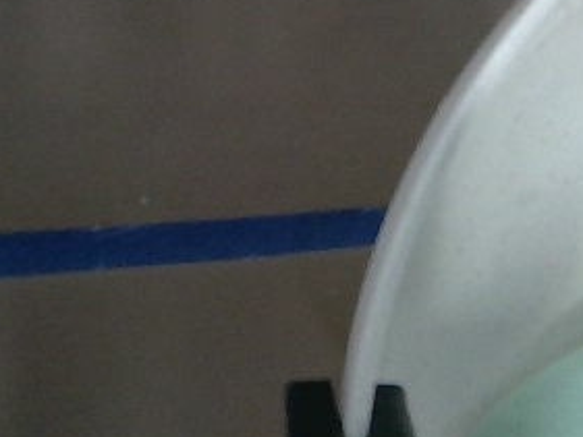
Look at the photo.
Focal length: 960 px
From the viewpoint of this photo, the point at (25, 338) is 225 millimetres away.
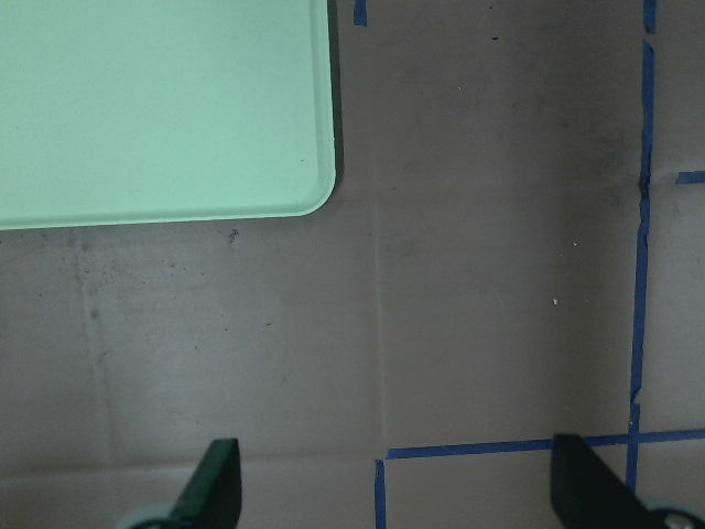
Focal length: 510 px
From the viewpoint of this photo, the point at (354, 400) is 459 millimetres away.
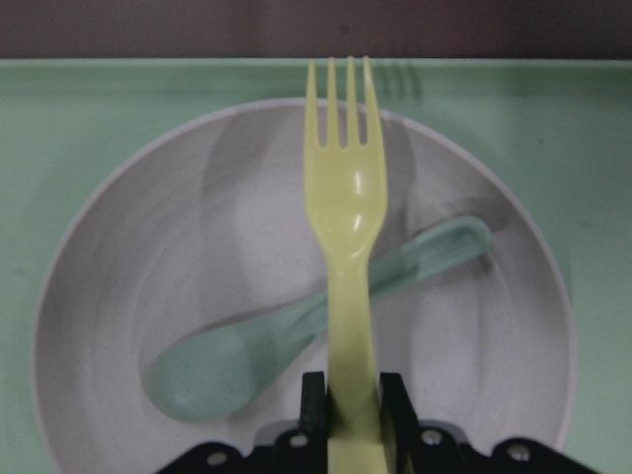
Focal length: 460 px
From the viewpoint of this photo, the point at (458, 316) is 189 millimetres away.
